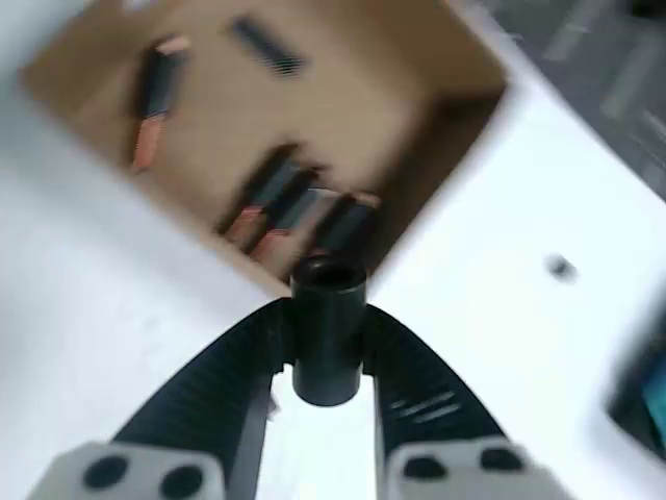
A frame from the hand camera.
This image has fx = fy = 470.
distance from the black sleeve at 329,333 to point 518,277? Around 26 cm.
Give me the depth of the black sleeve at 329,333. Looks like 12 cm.
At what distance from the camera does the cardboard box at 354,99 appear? It's roughly 30 cm from the lens.
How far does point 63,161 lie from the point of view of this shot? It's roughly 26 cm from the lens.
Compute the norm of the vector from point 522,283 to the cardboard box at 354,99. Just about 18 cm.
